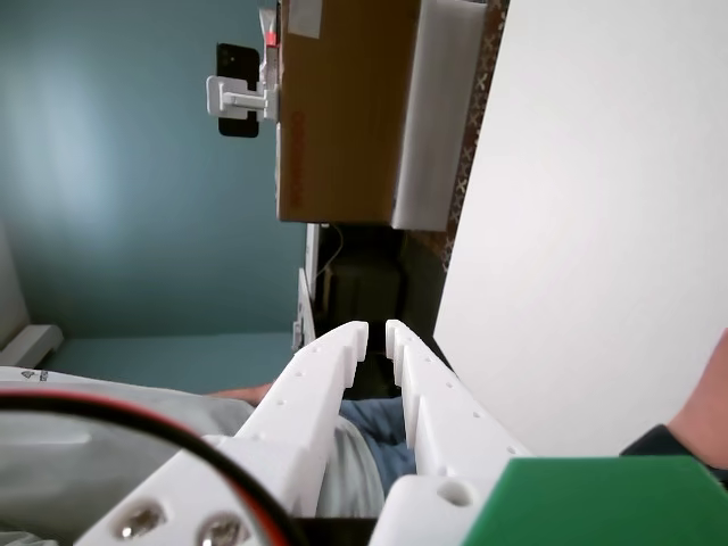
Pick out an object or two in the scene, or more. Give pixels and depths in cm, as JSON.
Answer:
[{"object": "cardboard box", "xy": [342, 108], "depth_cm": 79.9}]

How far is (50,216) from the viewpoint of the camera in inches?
110.82

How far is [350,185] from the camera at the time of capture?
87.8 centimetres

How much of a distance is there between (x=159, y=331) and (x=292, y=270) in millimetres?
1283

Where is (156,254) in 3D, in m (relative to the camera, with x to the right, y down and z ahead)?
(-1.598, -0.187, 3.077)

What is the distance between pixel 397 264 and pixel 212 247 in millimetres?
1528

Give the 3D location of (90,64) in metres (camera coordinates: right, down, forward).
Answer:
(-1.658, -1.307, 2.393)

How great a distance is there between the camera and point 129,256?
10.019 feet

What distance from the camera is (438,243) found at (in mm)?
995

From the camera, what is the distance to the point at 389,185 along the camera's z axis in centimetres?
89.6

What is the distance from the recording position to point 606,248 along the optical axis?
27.6cm

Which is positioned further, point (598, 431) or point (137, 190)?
point (137, 190)

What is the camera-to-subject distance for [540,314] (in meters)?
0.347

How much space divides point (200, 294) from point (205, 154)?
116.8 cm

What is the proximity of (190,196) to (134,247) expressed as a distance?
61.2 centimetres

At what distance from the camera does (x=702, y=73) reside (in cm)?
20.8

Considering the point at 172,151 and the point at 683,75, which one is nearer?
the point at 683,75

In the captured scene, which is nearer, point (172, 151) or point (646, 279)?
point (646, 279)
